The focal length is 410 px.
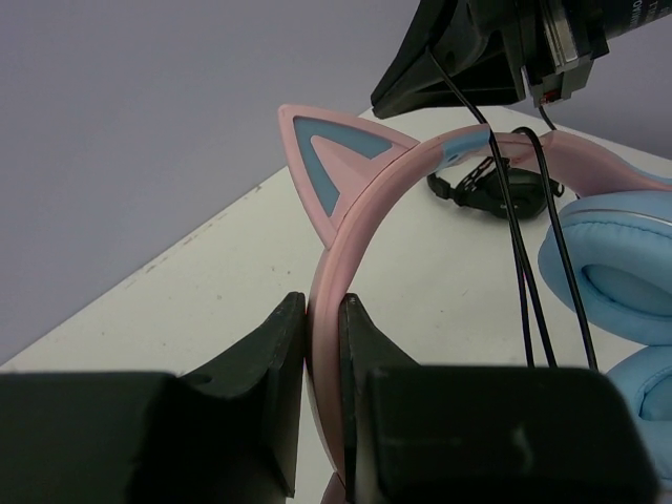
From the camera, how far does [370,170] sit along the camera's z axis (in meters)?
0.14

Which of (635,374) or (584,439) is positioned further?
(635,374)

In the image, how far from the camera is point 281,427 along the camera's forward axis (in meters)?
0.09

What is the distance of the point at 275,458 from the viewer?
7.6cm

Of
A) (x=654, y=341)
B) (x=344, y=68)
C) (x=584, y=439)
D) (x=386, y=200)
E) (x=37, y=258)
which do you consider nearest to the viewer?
(x=584, y=439)

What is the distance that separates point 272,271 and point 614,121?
627 mm

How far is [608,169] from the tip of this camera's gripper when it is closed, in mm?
129

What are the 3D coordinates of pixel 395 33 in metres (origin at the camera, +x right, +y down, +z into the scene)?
(0.113, -0.450, 0.816)

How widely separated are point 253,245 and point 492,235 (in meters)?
0.37

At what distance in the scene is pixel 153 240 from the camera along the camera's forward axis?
66.7cm

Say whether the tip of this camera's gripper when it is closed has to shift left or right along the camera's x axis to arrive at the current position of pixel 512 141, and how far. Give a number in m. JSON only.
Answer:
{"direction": "right", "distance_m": 0.077}

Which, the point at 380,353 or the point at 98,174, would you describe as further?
the point at 98,174

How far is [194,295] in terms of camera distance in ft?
2.01

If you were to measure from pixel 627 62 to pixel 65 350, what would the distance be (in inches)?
37.44

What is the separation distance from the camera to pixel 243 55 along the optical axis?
62.1 cm

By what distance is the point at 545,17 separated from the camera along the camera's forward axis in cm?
12.8

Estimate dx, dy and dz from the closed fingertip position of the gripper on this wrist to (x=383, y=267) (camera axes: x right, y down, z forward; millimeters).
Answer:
(70, -2, 439)

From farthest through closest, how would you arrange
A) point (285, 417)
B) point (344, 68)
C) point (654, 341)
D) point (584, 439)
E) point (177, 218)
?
point (344, 68)
point (177, 218)
point (654, 341)
point (285, 417)
point (584, 439)

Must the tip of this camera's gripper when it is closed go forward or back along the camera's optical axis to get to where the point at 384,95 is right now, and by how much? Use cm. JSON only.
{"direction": "forward", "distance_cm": 7.3}

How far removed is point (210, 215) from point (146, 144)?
0.17 metres

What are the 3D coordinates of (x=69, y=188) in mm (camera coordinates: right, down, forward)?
(-360, -92, 543)

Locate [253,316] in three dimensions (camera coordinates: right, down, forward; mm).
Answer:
(-119, 82, 571)

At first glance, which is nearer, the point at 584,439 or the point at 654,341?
the point at 584,439

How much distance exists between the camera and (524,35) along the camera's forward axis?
13.6 cm

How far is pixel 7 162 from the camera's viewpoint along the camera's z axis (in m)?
0.48

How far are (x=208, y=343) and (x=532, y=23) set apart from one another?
0.53 meters

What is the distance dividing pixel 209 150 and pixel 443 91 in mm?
526
